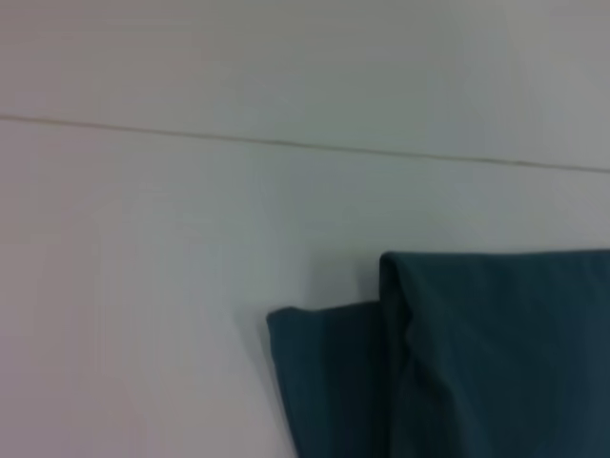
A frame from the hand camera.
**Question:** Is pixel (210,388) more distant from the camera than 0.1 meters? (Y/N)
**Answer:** Y

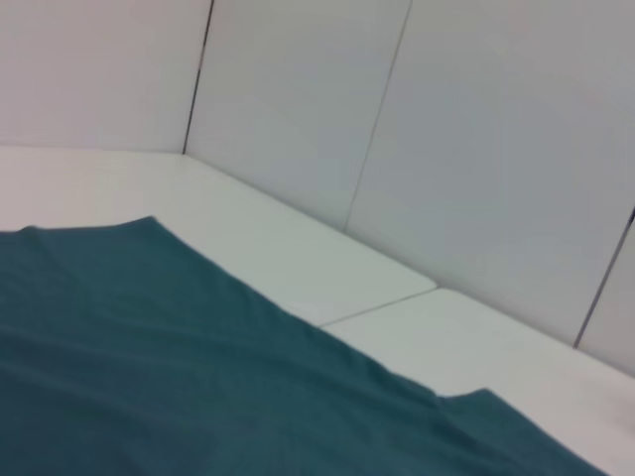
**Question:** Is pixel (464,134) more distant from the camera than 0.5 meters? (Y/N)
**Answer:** Y

